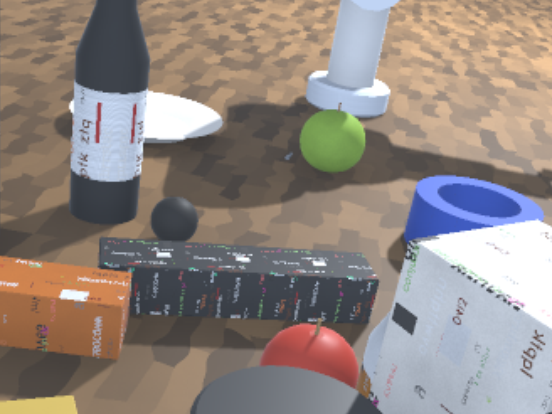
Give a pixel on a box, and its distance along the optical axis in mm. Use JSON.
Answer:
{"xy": [243, 280], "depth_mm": 559}

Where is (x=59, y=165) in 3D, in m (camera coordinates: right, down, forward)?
(-0.214, -0.041, 0.785)

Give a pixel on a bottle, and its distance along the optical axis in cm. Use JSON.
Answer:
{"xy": [110, 91], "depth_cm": 63.4}

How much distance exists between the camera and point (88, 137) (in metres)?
0.650

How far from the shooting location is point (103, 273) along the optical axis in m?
0.519

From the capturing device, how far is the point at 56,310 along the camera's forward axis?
485 mm

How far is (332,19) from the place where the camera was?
5.933 feet

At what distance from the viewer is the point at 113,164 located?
2.162 ft

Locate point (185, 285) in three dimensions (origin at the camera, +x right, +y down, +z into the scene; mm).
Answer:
(-63, 55, 552)

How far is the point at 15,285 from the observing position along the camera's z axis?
1.601 feet

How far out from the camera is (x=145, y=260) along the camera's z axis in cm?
55.1

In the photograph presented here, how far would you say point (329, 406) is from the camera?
0.935 feet
